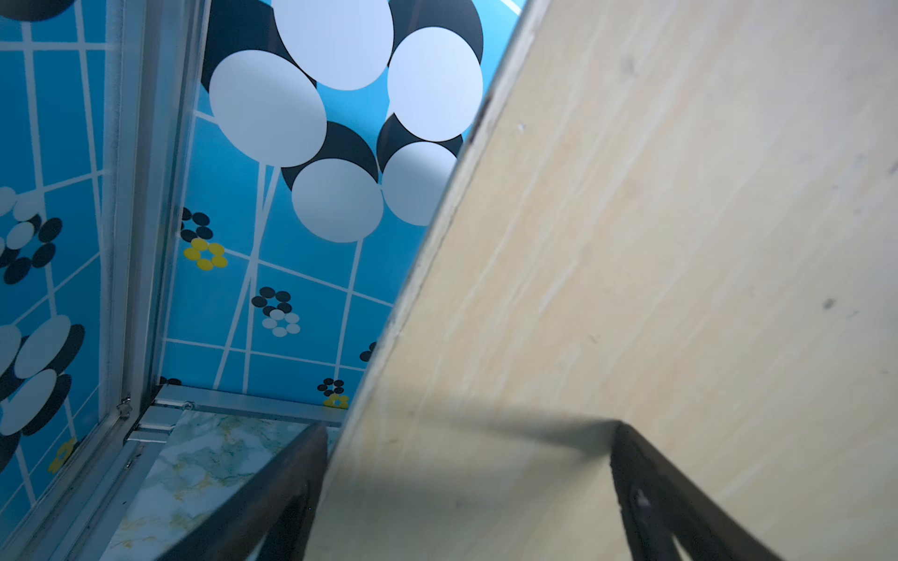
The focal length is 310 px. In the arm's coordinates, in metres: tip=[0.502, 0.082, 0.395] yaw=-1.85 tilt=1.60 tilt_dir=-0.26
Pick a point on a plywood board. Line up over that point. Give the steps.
Plywood board: at (656, 273)
Where the gripper would land: (464, 441)
Gap right in the picture ~ 0.017 m
Gap up in the picture ~ 0.004 m
Picture right, in the arm's axes = (cos(yaw), sin(yaw)) = (cos(-1.85), sin(-1.85)) = (-0.276, -0.961)
Picture up, in the arm's axes = (-sin(yaw), cos(yaw)) = (0.961, -0.276)
Move = gap right * picture right + gap up * picture up = 0.017 * (-0.276, -0.961) + 0.004 * (0.961, -0.276) = (-0.001, -0.017) m
Target = tip + move = (0.502, 0.082) + (-0.001, -0.017) = (0.501, 0.065) m
Length of the move = sqrt((-0.001)**2 + (-0.017)**2) = 0.017 m
Lined up before moving (within 0.02 m)? 0.017 < 0.02, so yes
